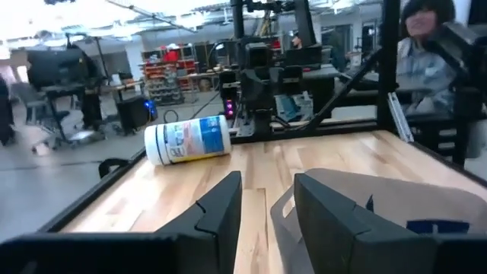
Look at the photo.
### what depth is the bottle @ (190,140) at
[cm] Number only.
47.4

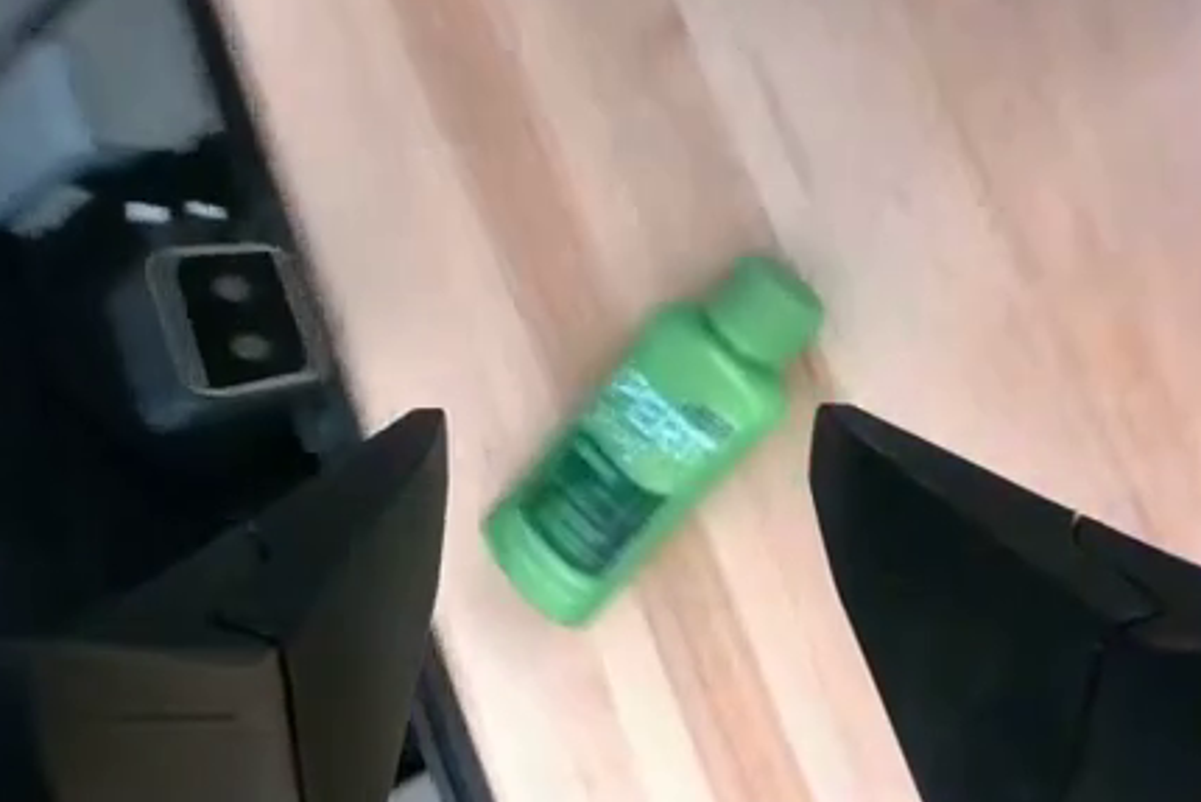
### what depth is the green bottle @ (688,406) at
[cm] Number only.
19.3

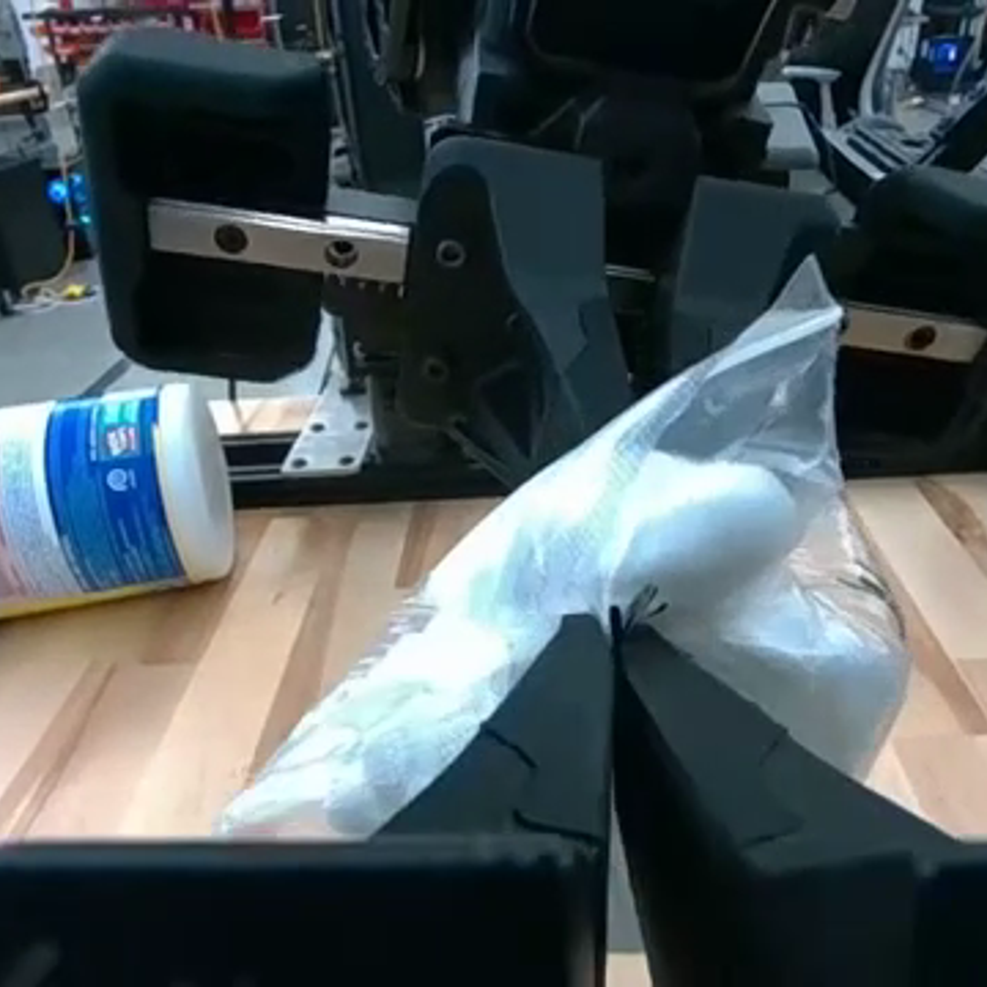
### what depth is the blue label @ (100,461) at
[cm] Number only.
42.5

